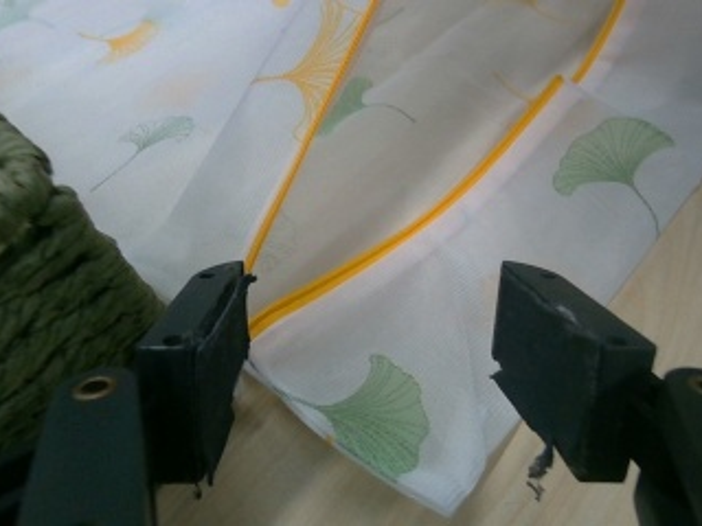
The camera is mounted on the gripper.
- the surface at (x=141, y=158)-the surface at (x=119, y=268) closer to camera: the surface at (x=119, y=268)
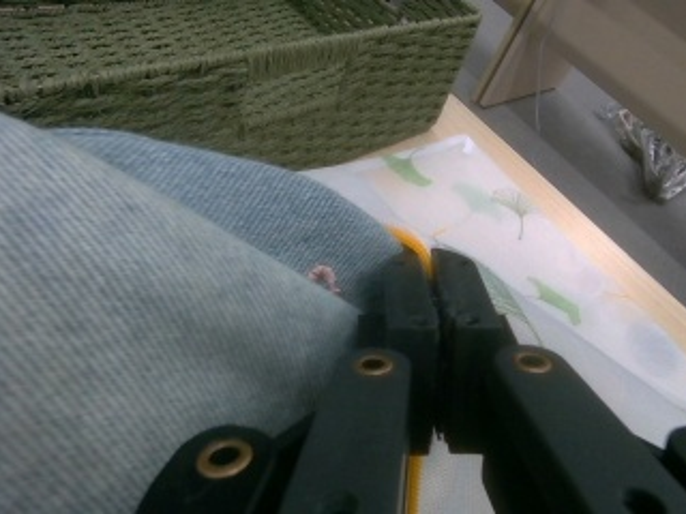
- the surface at (x=444, y=275)-the surface at (x=560, y=281) closer to camera: the surface at (x=444, y=275)
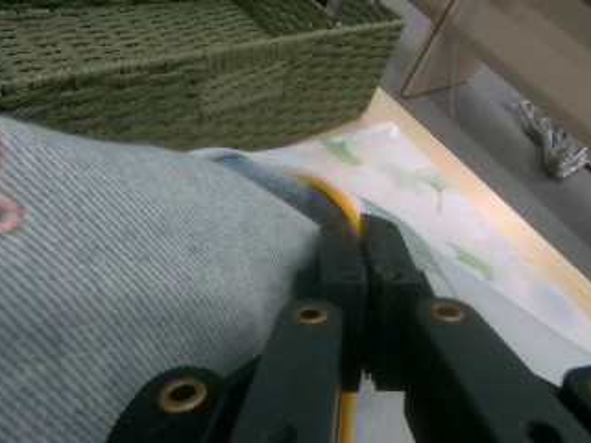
- the surface at (x=560, y=423)-the surface at (x=52, y=311) closer to camera: the surface at (x=560, y=423)
